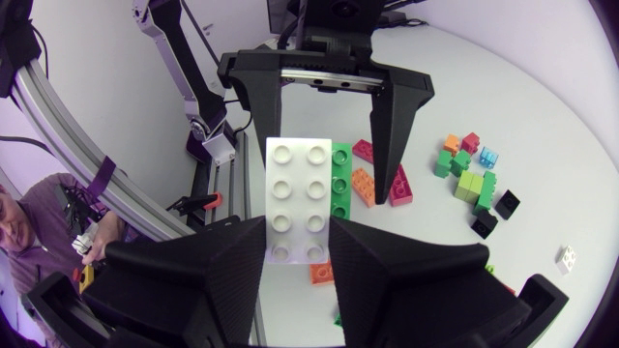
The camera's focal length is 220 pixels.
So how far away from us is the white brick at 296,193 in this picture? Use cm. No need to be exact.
about 11 centimetres
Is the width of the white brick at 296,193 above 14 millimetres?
yep
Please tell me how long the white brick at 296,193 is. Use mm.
about 63 millimetres
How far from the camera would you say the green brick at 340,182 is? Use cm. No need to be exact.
about 12 centimetres
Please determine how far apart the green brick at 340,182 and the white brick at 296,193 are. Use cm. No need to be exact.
about 3 centimetres
